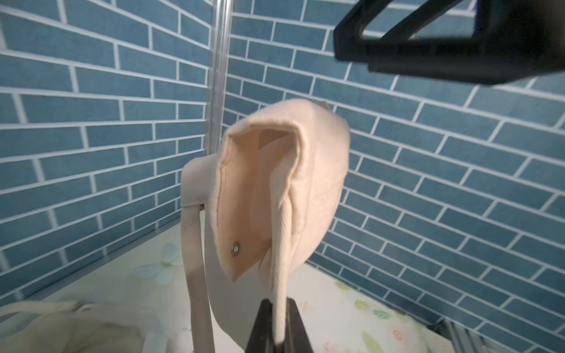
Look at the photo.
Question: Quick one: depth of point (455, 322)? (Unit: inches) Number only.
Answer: 19.1

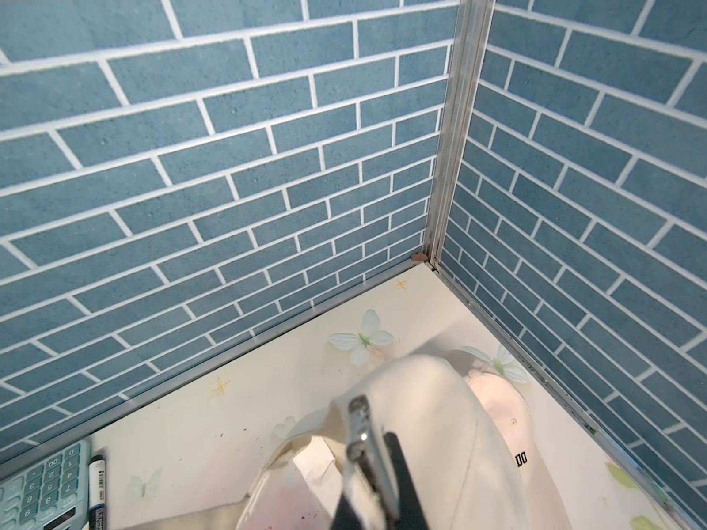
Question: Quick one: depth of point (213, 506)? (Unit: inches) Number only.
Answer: 16.4

